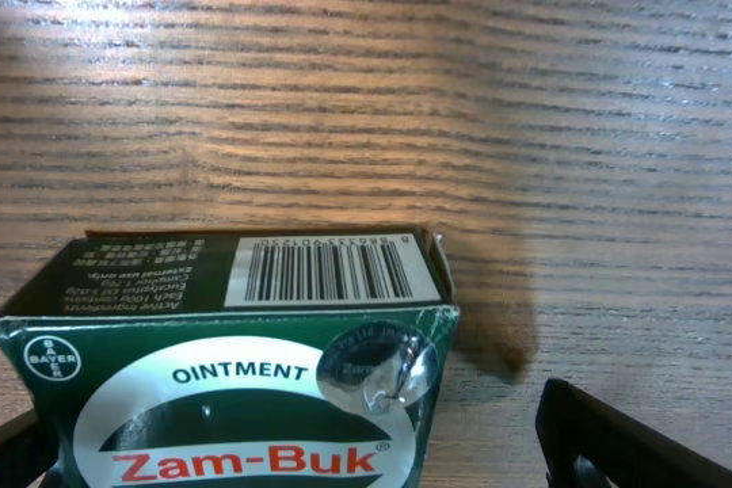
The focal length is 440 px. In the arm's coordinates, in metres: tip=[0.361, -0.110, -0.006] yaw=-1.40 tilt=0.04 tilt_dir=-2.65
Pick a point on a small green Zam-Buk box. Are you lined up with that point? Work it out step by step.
Small green Zam-Buk box: pixel (227, 354)
Going straight down, the gripper lands at: (325, 376)
Error right in the image ≈ -0.014 m
Error up in the image ≈ 0.032 m
Image right, in the arm's axes = (cos(yaw), sin(yaw)) = (cos(-1.40), sin(-1.40)) = (0.170, -0.985)
Image up, in the arm's axes = (-sin(yaw), cos(yaw)) = (0.985, 0.170)
Move = error right · image right + error up · image up = -0.014 · (0.170, -0.985) + 0.032 · (0.985, 0.170) = (0.029, 0.019) m
Target = tip + move = (0.361, -0.110) + (0.029, 0.019) = (0.390, -0.091) m
Length of the move = √(0.029² + 0.019²) = 0.035 m
Lined up (within 0.02 m)? 0.035 ≥ 0.02, so no
